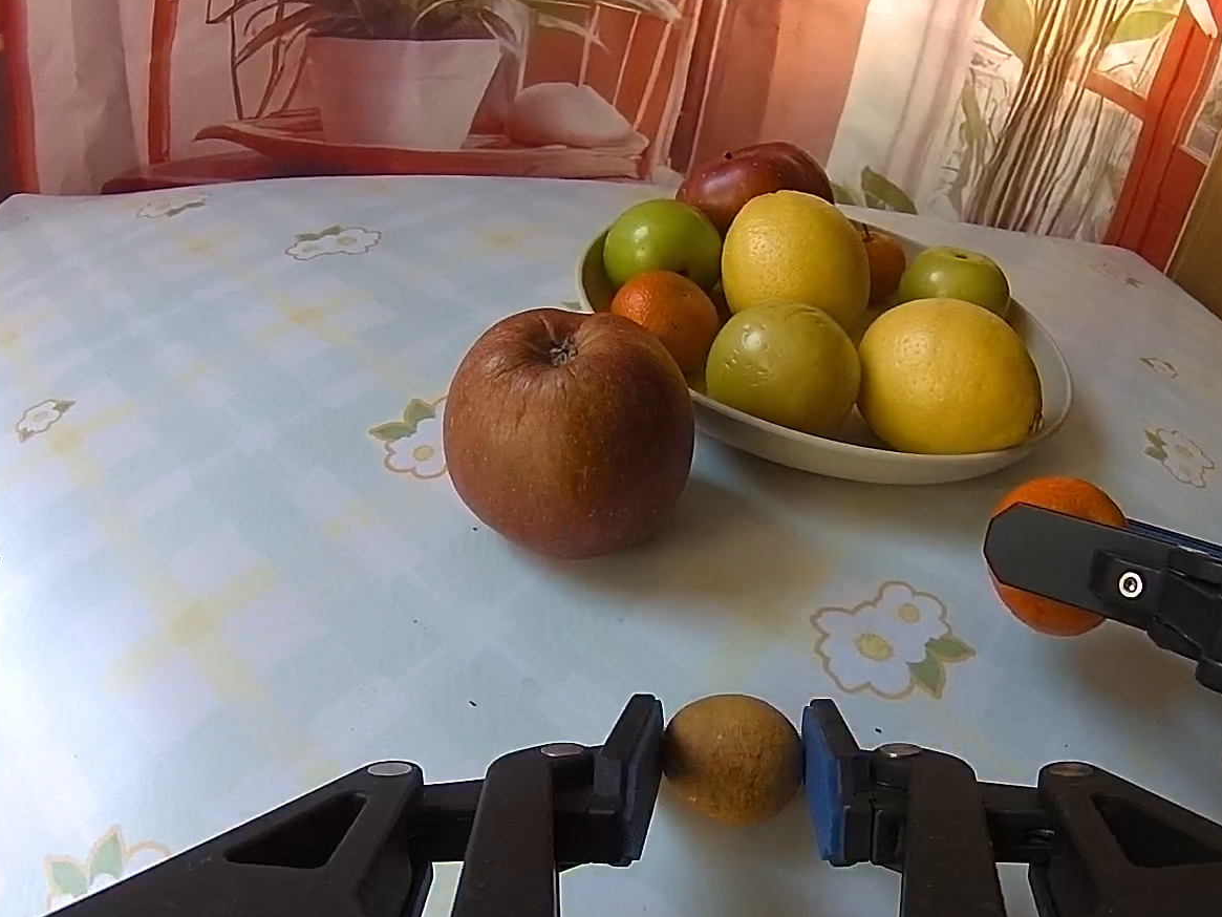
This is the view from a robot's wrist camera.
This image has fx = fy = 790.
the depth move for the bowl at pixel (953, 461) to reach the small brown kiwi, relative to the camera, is closer
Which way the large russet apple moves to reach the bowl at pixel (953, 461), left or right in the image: right.
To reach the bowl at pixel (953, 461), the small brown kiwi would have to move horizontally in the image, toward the right.
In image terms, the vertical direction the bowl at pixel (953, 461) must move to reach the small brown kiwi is down.
